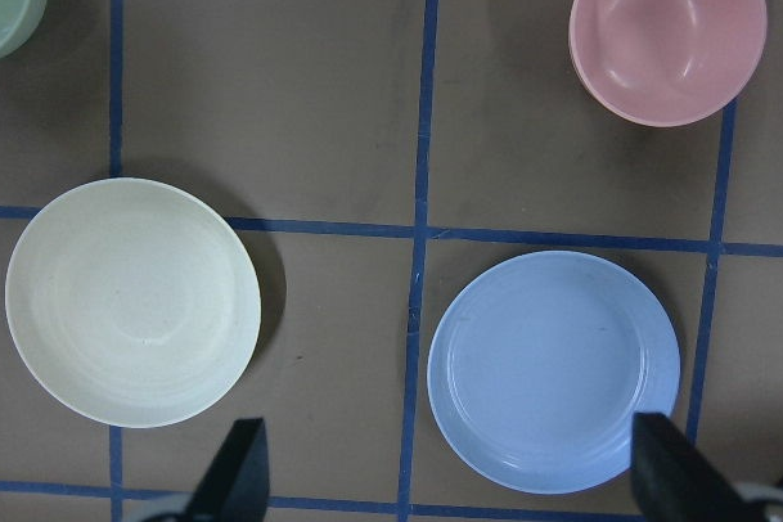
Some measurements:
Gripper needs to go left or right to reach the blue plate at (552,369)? right
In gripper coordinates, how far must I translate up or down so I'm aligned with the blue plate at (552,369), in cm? down by 10.3 cm
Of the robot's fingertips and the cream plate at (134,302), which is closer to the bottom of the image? the robot's fingertips
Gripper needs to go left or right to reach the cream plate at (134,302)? left
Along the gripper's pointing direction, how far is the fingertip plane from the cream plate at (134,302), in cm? 31.7 cm
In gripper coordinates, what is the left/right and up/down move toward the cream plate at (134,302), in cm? left by 23.1 cm, then down by 4.6 cm
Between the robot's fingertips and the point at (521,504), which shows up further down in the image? the point at (521,504)
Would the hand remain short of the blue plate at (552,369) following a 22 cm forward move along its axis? yes
